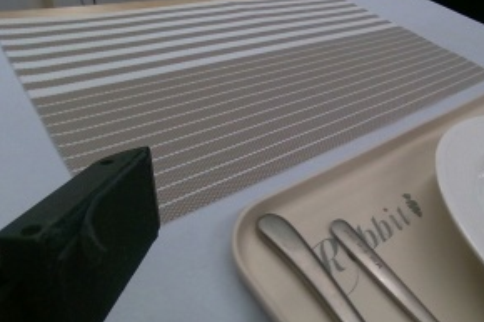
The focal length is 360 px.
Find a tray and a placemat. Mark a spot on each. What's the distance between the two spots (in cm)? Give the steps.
Tray: at (376, 191), depth ~ 24.5 cm
Placemat: at (236, 82), depth ~ 32.6 cm
Difference in the image plane ~ 14.0 cm
Depth difference = 32.6 - 24.5 = 8.1 cm
Distance = sqrt(difference in the image plane**2 + depth difference**2) = sqrt(14.0**2 + 8.1**2) = 16.2 cm
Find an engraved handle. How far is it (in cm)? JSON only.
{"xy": [276, 227], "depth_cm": 20.0}
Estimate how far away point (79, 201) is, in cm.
6.4
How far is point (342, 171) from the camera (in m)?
0.248
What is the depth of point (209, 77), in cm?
32.5
